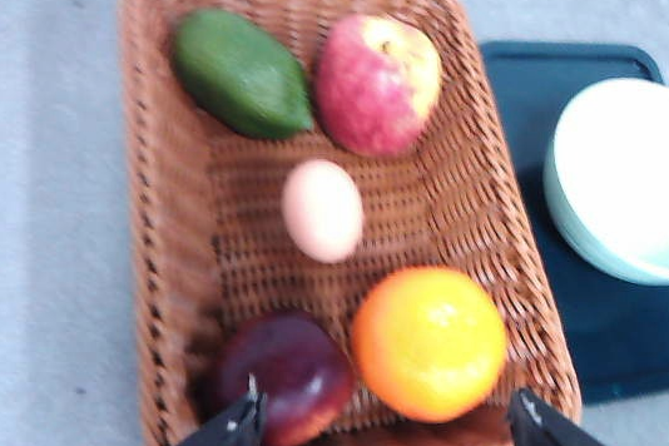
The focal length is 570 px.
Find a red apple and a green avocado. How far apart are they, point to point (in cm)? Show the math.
Red apple: pixel (378, 70), depth ≈ 29.9 cm
Green avocado: pixel (239, 74), depth ≈ 30.1 cm
Offset across the image ≈ 7.3 cm
Depth offset = 30.1 - 29.9 = 0.2 cm
Total distance = √(offset across the image² + depth offset²) = √(7.3² + 0.2²) = 7.3 cm
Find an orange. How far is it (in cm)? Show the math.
Pixel: (429, 328)
Edges: (374, 287), (484, 397)
Size in the image = √((484 - 374)² + (397 - 287)²) = 156 px
Real size ≈ 7.6 cm
Distance = focal length × real size / size in the image = 570 × 7.6 / 156 = 27.8 cm
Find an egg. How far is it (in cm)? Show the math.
Pixel: (322, 206)
Edges: (322, 159), (322, 261)
Size in the image = 261 - 159 = 102 px
Real size ≈ 5.6 cm
Distance = focal length × real size / size in the image = 570 × 5.6 / 102 = 31.3 cm
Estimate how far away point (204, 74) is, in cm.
30.3
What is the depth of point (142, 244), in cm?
25.5
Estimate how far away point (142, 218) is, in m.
0.260
